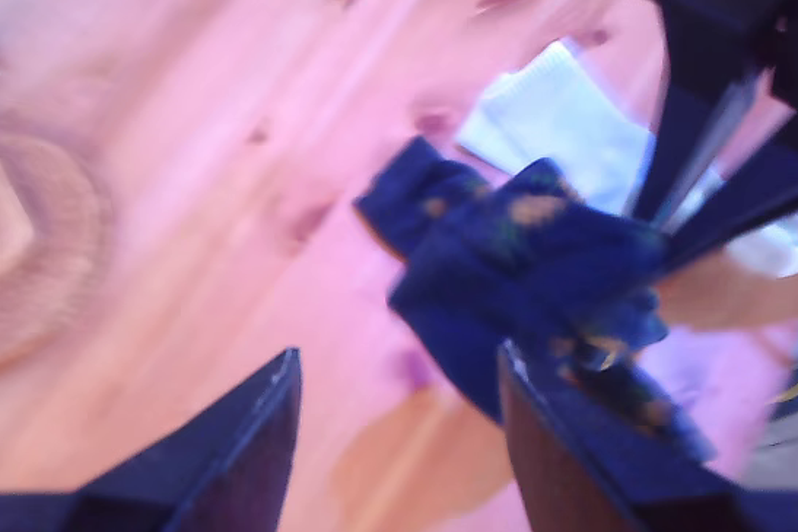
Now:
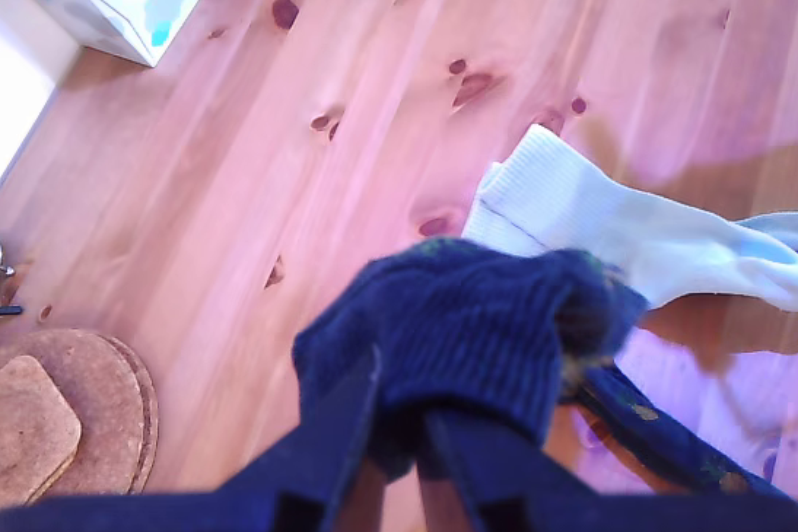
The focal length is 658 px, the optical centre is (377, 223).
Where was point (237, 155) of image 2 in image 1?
[243, 3]
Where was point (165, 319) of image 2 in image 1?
[135, 152]
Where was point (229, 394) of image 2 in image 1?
[188, 238]
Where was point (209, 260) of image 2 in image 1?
[192, 103]
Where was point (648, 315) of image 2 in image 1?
hidden
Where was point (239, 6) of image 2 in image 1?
out of view
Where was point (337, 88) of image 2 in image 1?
out of view
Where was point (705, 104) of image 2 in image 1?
hidden
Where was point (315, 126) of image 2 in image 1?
out of view
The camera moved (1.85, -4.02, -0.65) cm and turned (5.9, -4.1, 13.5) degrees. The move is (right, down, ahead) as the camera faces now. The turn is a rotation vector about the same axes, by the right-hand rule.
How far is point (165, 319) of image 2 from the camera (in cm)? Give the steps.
Same point in image 1: (135, 152)
Lens distortion: small
With the camera's turn undone = (135, 152) rotated by (-5.9, 4.1, -13.5) degrees = (185, 272)
Disparity in y = 272 - 319 = -47 px
Pixels from centre = 272 - 223 = 49 px
Depth = (focal length * move down - pixels from centre * move ahead) / disparity = (658 * (-4.02) - 49 * (-0.65)) / (-47) = (-2645.16 - (-31.85)) / (-47) = -2613.31 / (-47) = 55.6 cm
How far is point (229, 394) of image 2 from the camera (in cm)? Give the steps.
Same point in image 1: (188, 238)
Lens distortion: small
With the camera's turn undone = (188, 238) rotated by (-5.9, 4.1, -13.5) degrees = (252, 343)
Disparity in y = 343 - 394 = -51 px
Pixels from centre = 343 - 223 = 120 px
Depth = (focal length * move down - pixels from centre * move ahead) / disparity = (658 * (-4.02) - 120 * (-0.65)) / (-51) = (-2645.16 - (-78)) / (-51) = -2567.16 / (-51) = 50.3 cm
